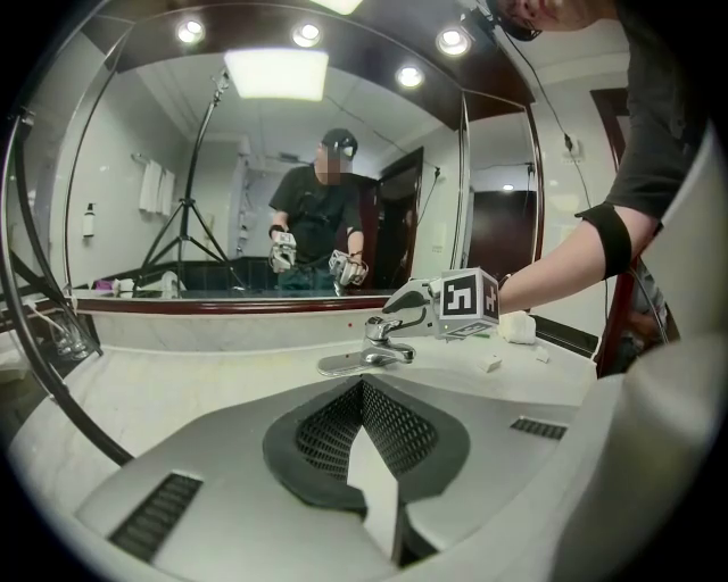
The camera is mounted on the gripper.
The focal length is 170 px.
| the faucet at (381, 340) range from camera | 0.37 m |
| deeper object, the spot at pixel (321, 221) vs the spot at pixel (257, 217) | the spot at pixel (257, 217) |
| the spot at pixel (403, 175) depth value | 1.41 m |
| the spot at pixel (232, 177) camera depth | 1.23 m |
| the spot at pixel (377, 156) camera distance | 1.57 m |
